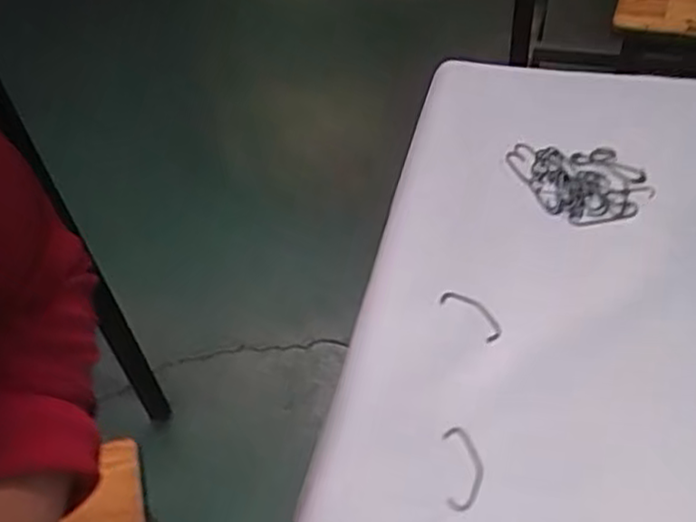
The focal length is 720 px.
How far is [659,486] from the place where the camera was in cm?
36.2

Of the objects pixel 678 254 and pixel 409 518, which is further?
pixel 678 254

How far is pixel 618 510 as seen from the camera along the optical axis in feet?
1.174

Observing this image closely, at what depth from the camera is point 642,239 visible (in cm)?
46.8

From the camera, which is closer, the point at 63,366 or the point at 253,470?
the point at 63,366

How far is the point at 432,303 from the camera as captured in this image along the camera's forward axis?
1.436 feet

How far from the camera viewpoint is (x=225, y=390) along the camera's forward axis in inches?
51.95

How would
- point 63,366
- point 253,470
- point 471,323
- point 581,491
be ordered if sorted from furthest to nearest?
point 253,470 > point 471,323 > point 581,491 > point 63,366

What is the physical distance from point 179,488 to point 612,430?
96.0 cm

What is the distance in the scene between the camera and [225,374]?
1348 millimetres

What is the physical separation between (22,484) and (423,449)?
0.628 ft

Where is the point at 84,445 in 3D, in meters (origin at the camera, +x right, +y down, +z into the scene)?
(-0.115, 0.081, 0.315)

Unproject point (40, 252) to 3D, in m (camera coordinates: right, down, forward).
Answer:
(-0.139, -0.004, 0.325)

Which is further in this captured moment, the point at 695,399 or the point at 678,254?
the point at 678,254

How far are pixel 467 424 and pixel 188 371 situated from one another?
1.033m

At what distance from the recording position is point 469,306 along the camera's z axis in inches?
17.25

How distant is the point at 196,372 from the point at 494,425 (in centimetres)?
103.2

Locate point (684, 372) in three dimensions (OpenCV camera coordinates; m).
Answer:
(0.187, 0.062, 0.399)

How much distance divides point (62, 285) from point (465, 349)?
0.722ft

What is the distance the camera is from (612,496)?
1.188 feet

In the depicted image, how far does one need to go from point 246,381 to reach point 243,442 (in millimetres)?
128

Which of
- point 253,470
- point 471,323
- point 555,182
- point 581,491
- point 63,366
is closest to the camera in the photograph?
point 63,366

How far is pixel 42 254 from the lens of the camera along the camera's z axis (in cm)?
32.6
